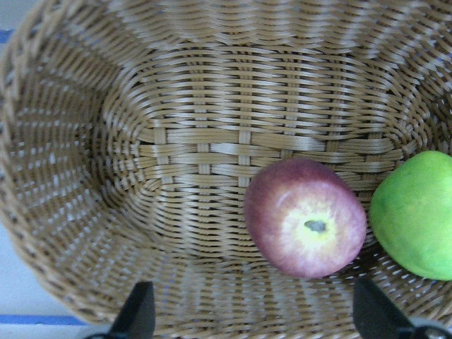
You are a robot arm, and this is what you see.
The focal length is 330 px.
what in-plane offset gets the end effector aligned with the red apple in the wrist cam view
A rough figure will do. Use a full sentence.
Centering the claw on the red apple means moving it 31 mm right and 28 mm up.
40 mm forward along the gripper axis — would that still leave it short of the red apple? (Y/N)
N
